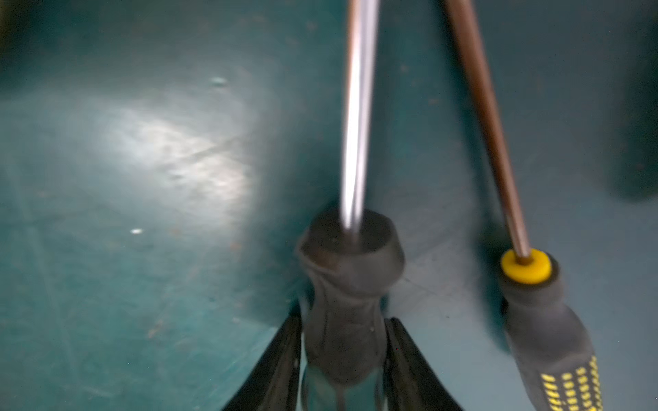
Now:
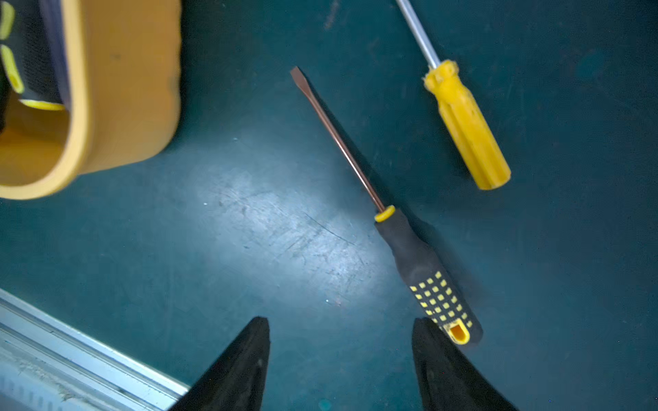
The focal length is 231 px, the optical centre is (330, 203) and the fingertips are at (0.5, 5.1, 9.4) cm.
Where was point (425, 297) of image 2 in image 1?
[561, 388]
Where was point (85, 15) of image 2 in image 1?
out of view
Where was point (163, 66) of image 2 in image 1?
out of view
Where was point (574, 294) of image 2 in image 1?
out of view
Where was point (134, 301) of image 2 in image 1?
out of view
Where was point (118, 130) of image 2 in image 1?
out of view
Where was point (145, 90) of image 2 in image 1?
out of view
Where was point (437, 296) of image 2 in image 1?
[580, 387]
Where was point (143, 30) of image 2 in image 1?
out of view
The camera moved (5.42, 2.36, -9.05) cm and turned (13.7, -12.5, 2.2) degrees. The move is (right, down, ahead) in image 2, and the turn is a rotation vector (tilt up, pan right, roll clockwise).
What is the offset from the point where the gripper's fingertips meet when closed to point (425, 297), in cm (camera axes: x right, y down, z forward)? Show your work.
In image 1: (561, 388)
Lens distortion: small
With the camera's turn undone = (561, 388) rotated by (-13.7, 12.5, -2.2) degrees = (839, 602)
Shift in x = 839 − 425 = 414 px
Pixels from centre = 839 − 330 = 509 px
Depth = (focal length × move right − pixels from centre × move ahead) / shift = (231 × 5.42 − 509 × (-9.05)) / 414 = (1252.02 − (-4606.45)) / 414 = 5858.47 / 414 = 14.2 cm
Right of the camera ≈ 5.8 cm
Down from the camera ≈ 5.4 cm
Offset = (right, down, depth) − fingertips = (5.8, 5.4, 14.2) − (0.5, 5.1, 9.4) = (5.3, 0.3, 4.8) cm
Between the fingers? no
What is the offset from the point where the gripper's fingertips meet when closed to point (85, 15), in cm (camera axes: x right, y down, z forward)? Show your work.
In image 1: out of view, so can't triangulate
Estimated depth ≈ 8.6 cm
Right of the camera ≈ -9.2 cm
Down from the camera ≈ -6.5 cm
Offset = (right, down, depth) − fingertips = (-9.2, -6.5, 8.6) − (0.5, 5.1, 9.4) = (-9.7, -11.6, -0.8) cm
Between the fingers? no
